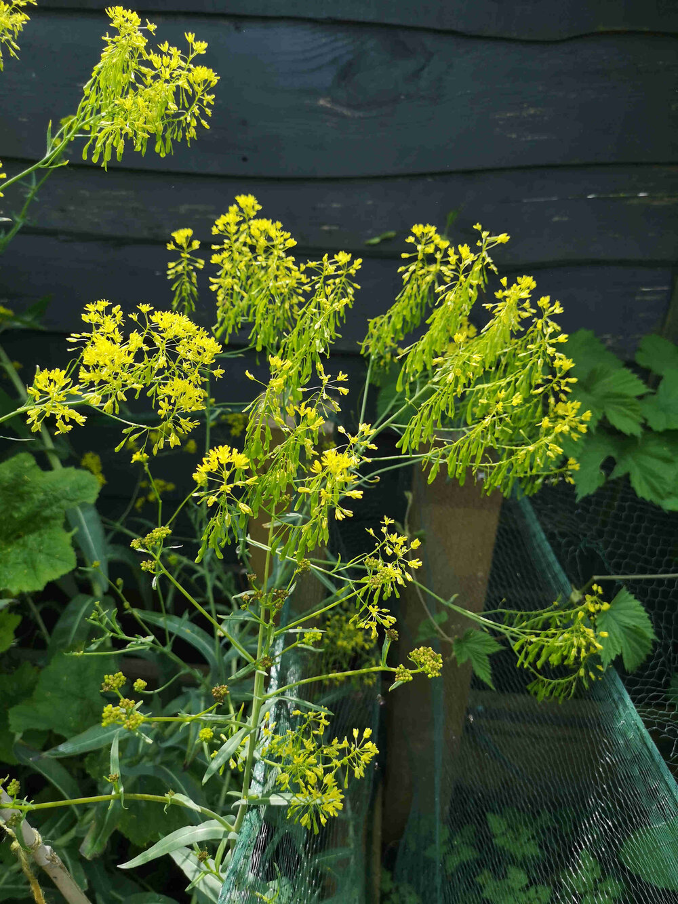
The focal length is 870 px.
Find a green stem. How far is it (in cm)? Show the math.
Position in the image: (257, 687)
Endpoints: (238, 831), (273, 508)
Apparent size = √((273 − 238)² + (831 − 508)²) = 325 px
Actual size ≈ 22.0 cm
Depth = focal length × actual size ÷ apparent size = 870 × 22.0 ÷ 325 = 58.9 cm
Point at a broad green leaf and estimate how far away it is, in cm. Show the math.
Position in the image: (179, 841)
Endpoints: (118, 866), (222, 825)
Apparent size = √((222 − 118)² + (866 − 825)²) = 112 px
Actual size ≈ 7.6 cm
Depth = focal length × actual size ÷ apparent size = 870 × 7.6 ÷ 112 = 59.0 cm
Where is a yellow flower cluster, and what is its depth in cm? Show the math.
Position in the image: (135, 371)
Endpoints: (35, 382), (213, 361)
Apparent size = √((213 − 35)² + (382 − 361)²) = 179 px
Actual size ≈ 11.2 cm
Depth = focal length × actual size ÷ apparent size = 870 × 11.2 ÷ 179 = 54.4 cm
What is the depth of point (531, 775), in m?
0.844
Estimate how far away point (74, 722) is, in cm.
85.7
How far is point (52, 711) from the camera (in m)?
0.859
